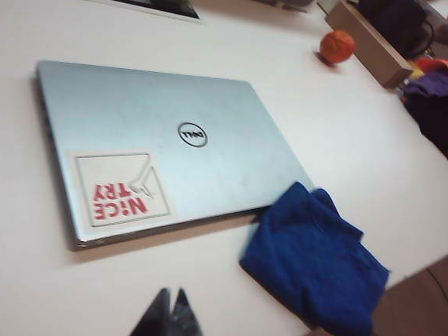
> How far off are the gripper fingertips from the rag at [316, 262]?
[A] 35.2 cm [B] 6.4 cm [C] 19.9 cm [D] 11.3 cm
[A]
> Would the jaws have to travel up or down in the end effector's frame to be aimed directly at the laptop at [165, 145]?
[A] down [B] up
[A]
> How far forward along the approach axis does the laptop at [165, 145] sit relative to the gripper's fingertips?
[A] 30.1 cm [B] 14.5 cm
[A]
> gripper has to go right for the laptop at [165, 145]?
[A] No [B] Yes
[A]
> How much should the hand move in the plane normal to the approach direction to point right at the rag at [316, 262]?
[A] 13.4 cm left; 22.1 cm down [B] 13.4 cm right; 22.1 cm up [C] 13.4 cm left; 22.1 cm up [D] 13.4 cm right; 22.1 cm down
[D]
